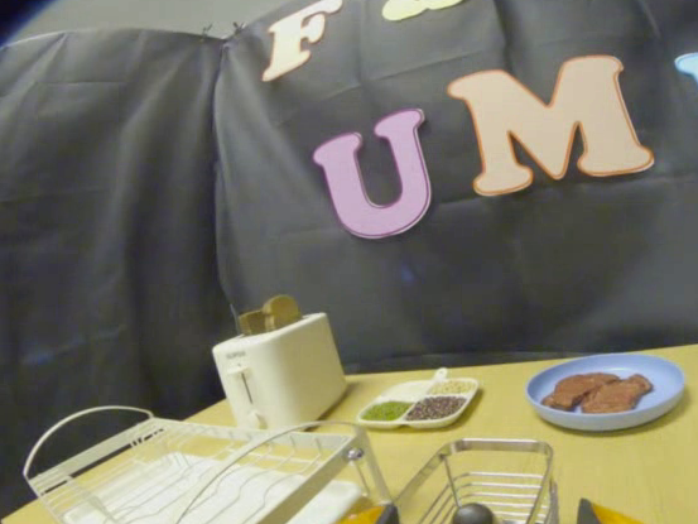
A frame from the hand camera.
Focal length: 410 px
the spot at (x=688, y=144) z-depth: 54.1 centimeters
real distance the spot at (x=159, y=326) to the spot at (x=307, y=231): 49.3 centimeters
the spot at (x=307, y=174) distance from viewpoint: 107.2 centimeters
